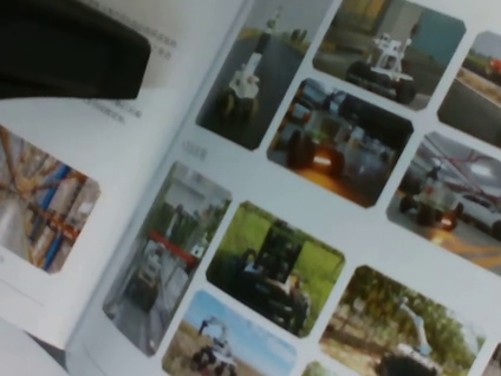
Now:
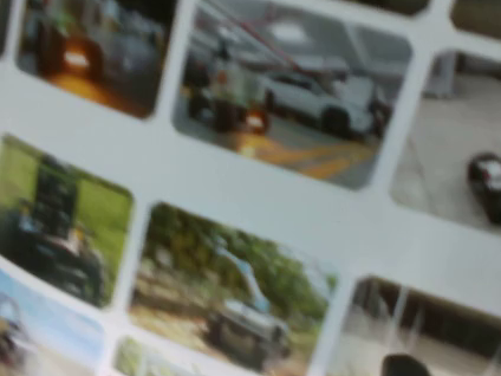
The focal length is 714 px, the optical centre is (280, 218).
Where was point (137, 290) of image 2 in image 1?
[332, 326]
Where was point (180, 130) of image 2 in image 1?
[391, 219]
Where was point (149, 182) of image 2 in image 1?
[359, 250]
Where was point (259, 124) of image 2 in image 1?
[449, 224]
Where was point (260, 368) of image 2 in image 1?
out of view
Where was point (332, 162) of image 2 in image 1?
[495, 257]
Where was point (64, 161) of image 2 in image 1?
[294, 226]
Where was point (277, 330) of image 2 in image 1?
[433, 371]
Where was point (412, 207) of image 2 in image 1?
out of view
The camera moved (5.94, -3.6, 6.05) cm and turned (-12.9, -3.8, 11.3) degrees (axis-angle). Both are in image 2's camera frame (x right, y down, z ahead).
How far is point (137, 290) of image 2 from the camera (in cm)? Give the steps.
In image 1: (332, 326)
Lens distortion: small
With the camera's turn undone = (332, 326) rotated by (12.9, 3.8, -11.3) degrees = (384, 149)
Parallax in x = 384 − 137 = 247 px
Pixels from centre = 384 − 280 = 104 px
Depth = (focal length × move right − pixels from centre × move ahead) / parallax = (714 × 5.94 − 104 × 6.05) / 247 = (4241.16 − 629.2) / 247 = 3611.96 / 247 = 14.6 cm
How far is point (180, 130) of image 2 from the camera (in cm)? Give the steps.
In image 1: (391, 219)
Lens distortion: small
With the camera's turn undone = (391, 219) rotated by (12.9, 3.8, -11.3) degrees = (426, 28)
Parallax in x = 426 − 180 = 246 px
Pixels from centre = 426 − 280 = 146 px
Depth = (focal length × move right − pixels from centre × move ahead) / parallax = (714 × 5.94 − 146 × 6.05) / 246 = (4241.16 − 883.3) / 246 = 3357.86 / 246 = 13.6 cm
